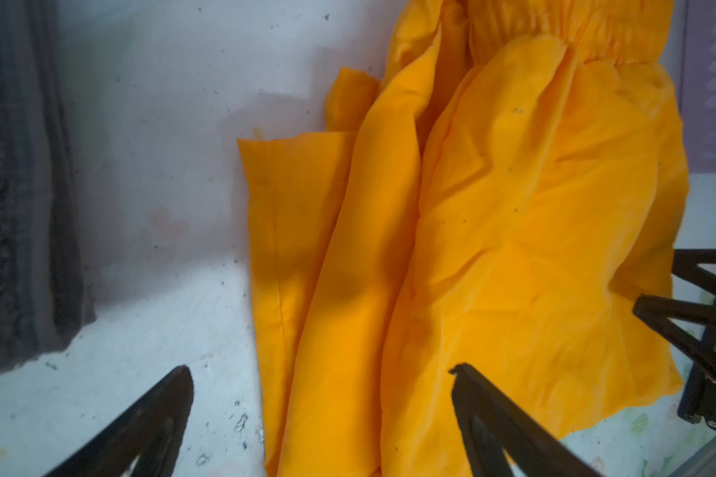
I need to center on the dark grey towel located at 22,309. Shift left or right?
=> Left.
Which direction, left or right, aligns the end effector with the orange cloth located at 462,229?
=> Right.
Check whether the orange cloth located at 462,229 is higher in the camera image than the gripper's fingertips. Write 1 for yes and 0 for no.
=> 1.
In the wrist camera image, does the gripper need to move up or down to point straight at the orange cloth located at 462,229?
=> Up.
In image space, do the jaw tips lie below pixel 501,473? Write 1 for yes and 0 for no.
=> 0.
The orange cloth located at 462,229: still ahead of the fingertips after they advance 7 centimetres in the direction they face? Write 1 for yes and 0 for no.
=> 0
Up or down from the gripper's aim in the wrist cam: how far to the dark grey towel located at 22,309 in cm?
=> 3.1 centimetres up.
